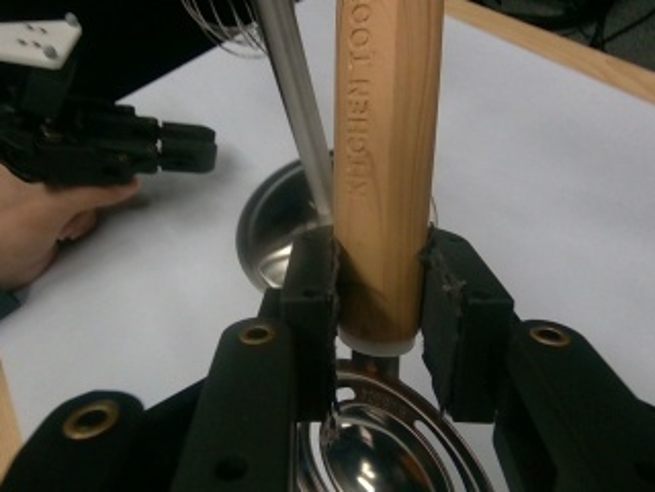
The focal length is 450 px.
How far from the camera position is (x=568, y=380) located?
6.0 cm

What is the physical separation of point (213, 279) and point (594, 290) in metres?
0.25

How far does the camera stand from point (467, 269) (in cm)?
8.4

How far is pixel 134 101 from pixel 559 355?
50.0 centimetres

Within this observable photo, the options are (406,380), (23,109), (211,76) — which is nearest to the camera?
(406,380)

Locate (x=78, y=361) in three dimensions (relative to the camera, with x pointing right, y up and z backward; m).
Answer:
(-0.169, -0.079, -0.303)

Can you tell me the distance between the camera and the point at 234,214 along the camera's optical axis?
13.99 inches

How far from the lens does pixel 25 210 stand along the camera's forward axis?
30.4 centimetres

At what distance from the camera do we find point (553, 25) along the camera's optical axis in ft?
4.65

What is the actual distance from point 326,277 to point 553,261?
0.25 m

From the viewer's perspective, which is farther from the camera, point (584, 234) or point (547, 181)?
point (547, 181)

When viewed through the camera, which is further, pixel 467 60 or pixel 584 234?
pixel 467 60

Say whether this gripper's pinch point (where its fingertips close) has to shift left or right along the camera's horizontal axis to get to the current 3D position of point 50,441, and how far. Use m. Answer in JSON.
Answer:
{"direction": "left", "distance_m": 0.044}

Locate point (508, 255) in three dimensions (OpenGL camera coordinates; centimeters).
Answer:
(12.0, -0.6, -29.2)

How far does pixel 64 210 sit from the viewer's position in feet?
1.02

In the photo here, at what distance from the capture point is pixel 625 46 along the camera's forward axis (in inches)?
52.16

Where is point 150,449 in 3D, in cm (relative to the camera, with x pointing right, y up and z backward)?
(-2.5, -2.8, -6.2)

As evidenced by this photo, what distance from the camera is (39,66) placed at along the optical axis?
0.848ft

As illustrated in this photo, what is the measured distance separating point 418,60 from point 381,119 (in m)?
0.01

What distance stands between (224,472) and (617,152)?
1.203 ft

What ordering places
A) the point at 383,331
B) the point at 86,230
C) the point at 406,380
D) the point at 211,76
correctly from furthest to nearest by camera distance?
the point at 211,76 > the point at 86,230 > the point at 406,380 > the point at 383,331

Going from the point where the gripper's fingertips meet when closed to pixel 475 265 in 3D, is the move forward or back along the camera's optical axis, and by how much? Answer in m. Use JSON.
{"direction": "back", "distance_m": 0.026}

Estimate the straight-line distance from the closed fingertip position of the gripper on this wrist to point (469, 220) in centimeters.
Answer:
22.1

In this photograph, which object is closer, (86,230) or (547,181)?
(547,181)

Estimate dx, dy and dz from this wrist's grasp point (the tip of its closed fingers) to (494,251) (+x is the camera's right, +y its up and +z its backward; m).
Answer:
(0.101, 0.003, -0.183)

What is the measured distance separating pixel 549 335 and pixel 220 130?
0.39 meters

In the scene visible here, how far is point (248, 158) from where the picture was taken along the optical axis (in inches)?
15.34
